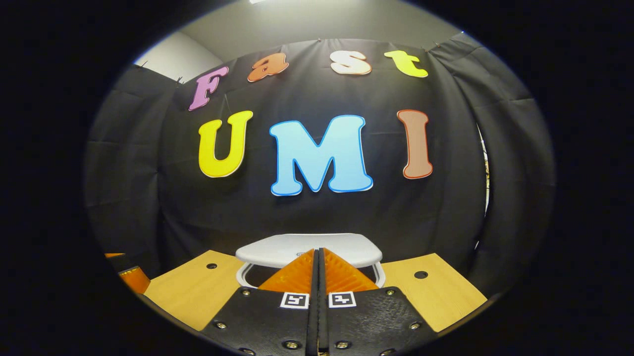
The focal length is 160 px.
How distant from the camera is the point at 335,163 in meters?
0.50

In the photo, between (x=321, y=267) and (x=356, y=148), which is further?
(x=356, y=148)

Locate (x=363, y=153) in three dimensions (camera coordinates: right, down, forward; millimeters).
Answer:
(145, -111, 496)

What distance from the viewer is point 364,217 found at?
531mm

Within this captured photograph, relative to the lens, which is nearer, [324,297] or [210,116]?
[324,297]

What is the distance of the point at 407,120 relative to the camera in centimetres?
47.0

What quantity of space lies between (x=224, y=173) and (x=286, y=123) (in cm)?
32.2

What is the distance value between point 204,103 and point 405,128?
3.109 ft

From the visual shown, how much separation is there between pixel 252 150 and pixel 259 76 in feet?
1.42

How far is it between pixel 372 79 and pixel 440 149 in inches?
16.47

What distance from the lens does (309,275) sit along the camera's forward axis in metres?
0.10

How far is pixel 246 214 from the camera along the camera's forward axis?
0.56 meters

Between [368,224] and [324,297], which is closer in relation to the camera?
[324,297]

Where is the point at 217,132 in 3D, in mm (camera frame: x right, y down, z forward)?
(-441, -249, 548)

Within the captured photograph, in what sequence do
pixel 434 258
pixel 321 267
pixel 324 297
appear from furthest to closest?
pixel 434 258, pixel 321 267, pixel 324 297

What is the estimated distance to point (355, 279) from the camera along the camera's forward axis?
0.09 m

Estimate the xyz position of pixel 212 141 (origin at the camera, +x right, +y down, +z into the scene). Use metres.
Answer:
(-0.460, -0.204, 0.545)

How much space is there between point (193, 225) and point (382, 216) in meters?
0.89

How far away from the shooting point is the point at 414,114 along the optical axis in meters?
0.47

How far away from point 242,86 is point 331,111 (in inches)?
18.28

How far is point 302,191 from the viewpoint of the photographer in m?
0.52

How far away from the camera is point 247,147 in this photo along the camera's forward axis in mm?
540

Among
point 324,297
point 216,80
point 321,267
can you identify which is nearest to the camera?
point 324,297
